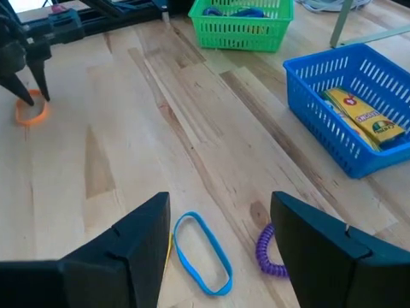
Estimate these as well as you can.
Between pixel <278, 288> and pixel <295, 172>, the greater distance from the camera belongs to pixel <295, 172>.
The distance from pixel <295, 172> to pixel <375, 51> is 17.9cm.
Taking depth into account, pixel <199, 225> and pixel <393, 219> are 17.6cm apart.
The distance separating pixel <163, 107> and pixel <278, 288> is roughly 24.8cm.
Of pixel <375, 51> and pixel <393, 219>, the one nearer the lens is pixel <393, 219>.
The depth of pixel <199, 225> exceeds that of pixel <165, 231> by 16.2cm.
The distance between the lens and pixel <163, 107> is 36.4cm.
